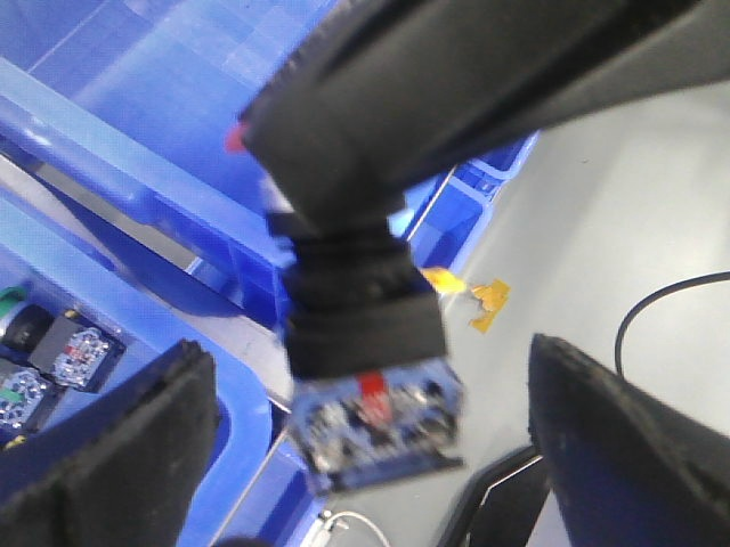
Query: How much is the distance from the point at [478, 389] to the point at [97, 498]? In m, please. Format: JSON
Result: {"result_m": 1.149}
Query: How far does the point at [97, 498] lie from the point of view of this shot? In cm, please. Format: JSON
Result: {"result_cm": 7.0}
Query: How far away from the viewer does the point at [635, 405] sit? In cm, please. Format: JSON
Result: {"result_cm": 8.0}
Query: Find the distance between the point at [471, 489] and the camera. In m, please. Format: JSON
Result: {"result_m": 1.066}
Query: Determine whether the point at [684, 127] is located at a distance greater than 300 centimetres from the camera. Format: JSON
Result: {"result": false}
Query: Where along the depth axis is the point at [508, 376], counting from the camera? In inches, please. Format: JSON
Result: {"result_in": 46.0}
